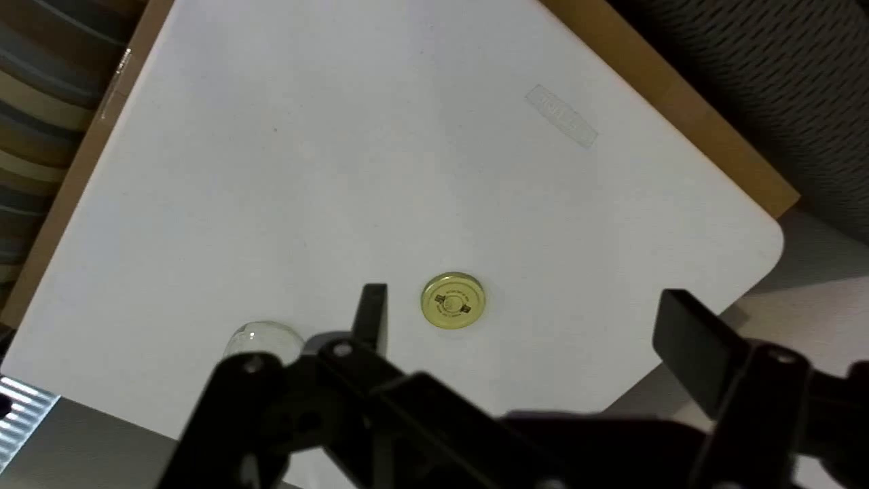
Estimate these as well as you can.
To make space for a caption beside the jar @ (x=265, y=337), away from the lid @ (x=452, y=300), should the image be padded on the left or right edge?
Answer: left
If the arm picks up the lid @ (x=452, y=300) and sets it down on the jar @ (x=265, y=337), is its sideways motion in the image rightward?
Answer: no
